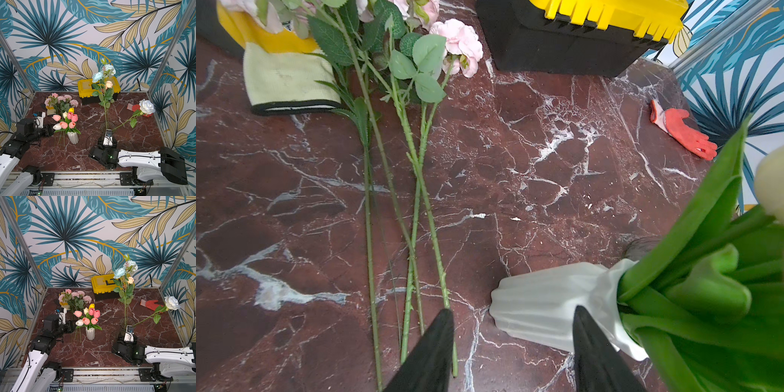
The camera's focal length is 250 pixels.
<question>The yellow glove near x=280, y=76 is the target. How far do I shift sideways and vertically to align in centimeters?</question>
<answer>left by 24.2 cm; up by 5.3 cm</answer>
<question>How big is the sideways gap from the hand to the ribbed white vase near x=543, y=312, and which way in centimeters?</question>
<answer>right by 2.5 cm</answer>
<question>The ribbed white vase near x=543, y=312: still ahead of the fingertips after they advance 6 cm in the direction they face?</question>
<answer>yes</answer>
